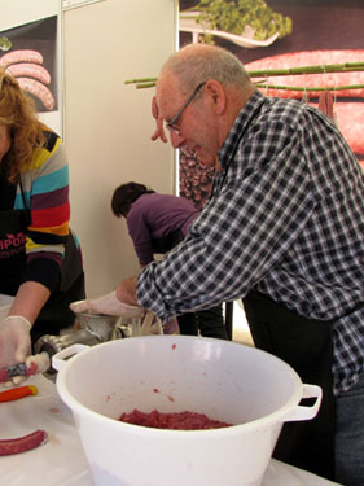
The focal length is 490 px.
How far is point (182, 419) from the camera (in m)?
1.065
